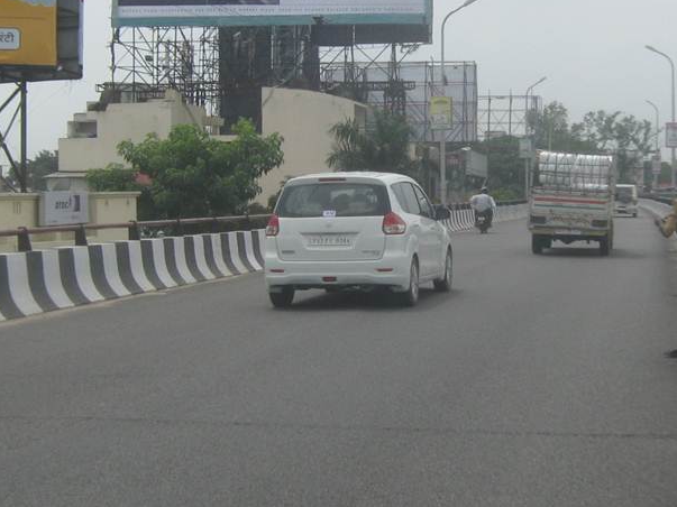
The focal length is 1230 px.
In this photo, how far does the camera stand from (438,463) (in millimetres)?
6684

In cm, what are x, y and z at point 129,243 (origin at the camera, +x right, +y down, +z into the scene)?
(-304, -15, 1822)

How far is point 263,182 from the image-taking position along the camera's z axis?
169 ft

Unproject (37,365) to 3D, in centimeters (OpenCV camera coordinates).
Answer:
(-248, 92, 1041)

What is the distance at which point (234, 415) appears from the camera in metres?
8.05

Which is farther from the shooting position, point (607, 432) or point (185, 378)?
point (185, 378)

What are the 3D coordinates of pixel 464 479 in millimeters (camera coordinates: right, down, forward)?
(646, 1158, 6329)

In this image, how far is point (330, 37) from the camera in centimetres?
5017

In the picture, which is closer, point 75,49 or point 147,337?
point 147,337

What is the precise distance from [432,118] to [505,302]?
115 feet

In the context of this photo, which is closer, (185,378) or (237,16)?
(185,378)

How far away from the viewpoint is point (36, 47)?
101 feet

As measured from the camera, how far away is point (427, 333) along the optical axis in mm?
12485

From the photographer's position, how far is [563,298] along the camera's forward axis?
16665 millimetres

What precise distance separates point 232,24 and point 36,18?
15.1 m

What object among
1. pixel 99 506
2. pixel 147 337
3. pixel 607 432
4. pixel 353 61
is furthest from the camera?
pixel 353 61

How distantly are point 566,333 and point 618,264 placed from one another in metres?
13.5

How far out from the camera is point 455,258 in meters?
27.2

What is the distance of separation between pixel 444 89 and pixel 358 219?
4110 centimetres

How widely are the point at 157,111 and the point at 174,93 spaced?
181cm

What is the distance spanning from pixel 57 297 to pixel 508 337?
6.08 metres

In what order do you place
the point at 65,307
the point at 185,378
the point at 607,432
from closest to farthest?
the point at 607,432 < the point at 185,378 < the point at 65,307

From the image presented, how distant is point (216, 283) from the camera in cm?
1991
